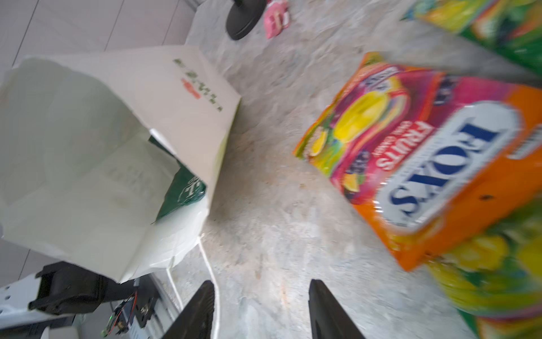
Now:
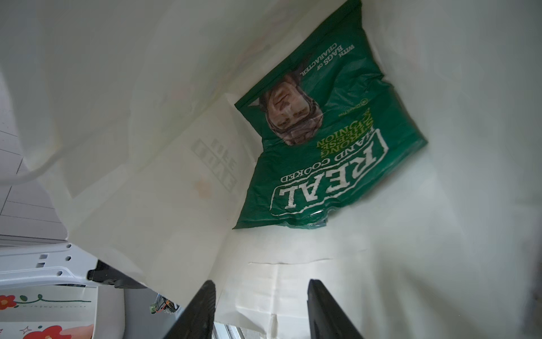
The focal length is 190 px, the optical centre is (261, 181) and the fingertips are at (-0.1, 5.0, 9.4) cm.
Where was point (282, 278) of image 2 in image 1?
[180, 236]
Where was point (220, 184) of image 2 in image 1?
[138, 196]
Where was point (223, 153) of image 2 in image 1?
[139, 175]
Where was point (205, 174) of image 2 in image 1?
[123, 190]
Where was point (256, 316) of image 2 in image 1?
[162, 264]
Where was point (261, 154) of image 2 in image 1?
[178, 171]
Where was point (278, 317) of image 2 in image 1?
[175, 256]
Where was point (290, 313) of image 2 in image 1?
[181, 251]
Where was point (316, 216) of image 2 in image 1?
[201, 193]
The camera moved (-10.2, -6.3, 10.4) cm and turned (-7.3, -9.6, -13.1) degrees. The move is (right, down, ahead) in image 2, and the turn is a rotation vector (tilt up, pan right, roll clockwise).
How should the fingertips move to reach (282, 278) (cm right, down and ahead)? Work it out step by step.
Same point in image 1: (180, 236)
Lens distortion: small
Without the rotation = (180, 236) rotated by (7.3, 9.6, 13.1) degrees = (210, 194)
Disparity in y = 194 - 278 = -84 px
Pixels from centre = 194 - 181 = 13 px
Depth = (focal length · move down - pixels from centre · move ahead) / disparity = (190 · (-6.3) - 13 · 10.4) / (-84) = (-1197 - 135.2) / (-84) = -1332.2 / (-84) = 15.9 cm
Right of the camera ≈ 1.8 cm
Down from the camera ≈ 7.6 cm
Offset = (right, down, depth) - fingertips = (1.8, 7.6, 15.9) - (-0.1, 5.0, 9.4) = (1.9, 2.6, 6.5) cm
Would closing now pinch that exact spot? no
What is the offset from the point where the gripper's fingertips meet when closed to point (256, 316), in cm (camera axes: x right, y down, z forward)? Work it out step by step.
Same point in image 1: (162, 264)
Lens distortion: small
Without the rotation = (162, 264) rotated by (7.3, 9.6, 13.1) degrees = (191, 214)
Disparity in y = 214 - 316 = -102 px
Pixels from centre = 214 - 181 = 33 px
Depth = (focal length · move down - pixels from centre · move ahead) / disparity = (190 · (-6.3) - 33 · 10.4) / (-102) = (-1197 - 343.2) / (-102) = -1540.2 / (-102) = 15.1 cm
Right of the camera ≈ -0.4 cm
Down from the camera ≈ 9.9 cm
Offset = (right, down, depth) - fingertips = (-0.4, 9.9, 15.1) - (-0.1, 5.0, 9.4) = (-0.3, 4.9, 5.7) cm
Would closing now pinch that exact spot? no
